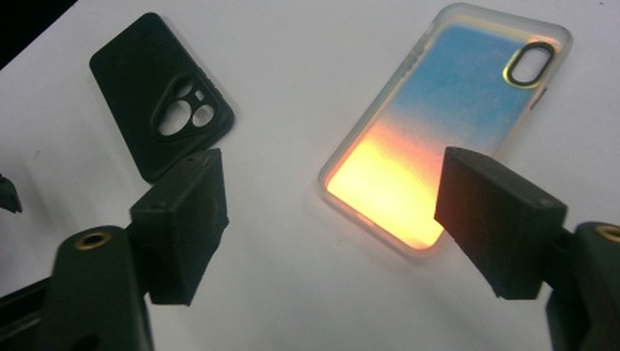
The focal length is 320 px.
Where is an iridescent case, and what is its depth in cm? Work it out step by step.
Position in the image: (464, 88)
Opposite edges: (393, 76), (496, 151)
Size in the image = sqrt((496 - 393)^2 + (151 - 76)^2) = 127 px
Actual size ≈ 7.5 cm
Distance from the camera = focal length * actual size / size in the image = 320 * 7.5 / 127 = 18.9 cm
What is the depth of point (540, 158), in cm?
15.8
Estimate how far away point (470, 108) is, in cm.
17.9
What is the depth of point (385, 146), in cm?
18.5
